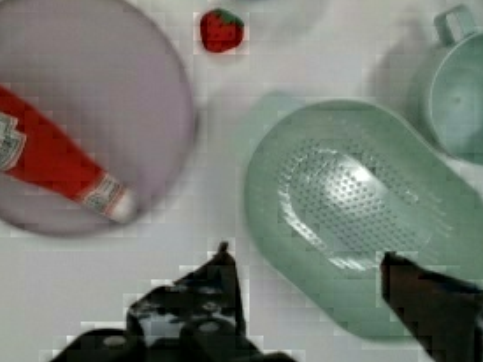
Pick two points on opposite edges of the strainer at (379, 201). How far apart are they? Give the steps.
True span ≈ 18.1 cm
Opposite edges: (297, 284), (430, 151)
Span in the image = sqrt((430 - 297)^2 + (284 - 151)^2) = 188 px
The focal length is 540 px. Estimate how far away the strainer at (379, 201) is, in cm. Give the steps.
Depth = focal length * true span / span in the image = 540 * 18.1 / 188 = 52.0 cm
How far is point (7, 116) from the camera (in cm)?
51.3
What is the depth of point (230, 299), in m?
0.13
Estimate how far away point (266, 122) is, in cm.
57.8
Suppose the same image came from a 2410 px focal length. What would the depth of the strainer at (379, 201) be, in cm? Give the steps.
Depth = focal length * true span / span in the image = 2410 * 18.1 / 188 = 232.0 cm
